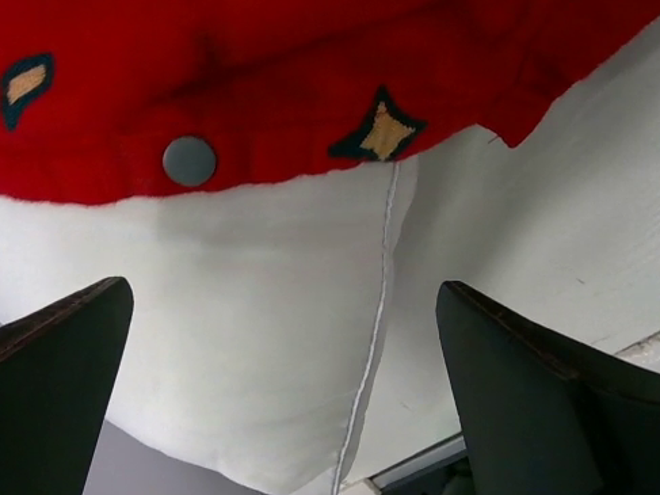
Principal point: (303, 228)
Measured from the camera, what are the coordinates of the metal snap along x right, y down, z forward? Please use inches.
[-1.2, -0.6, 5.6]
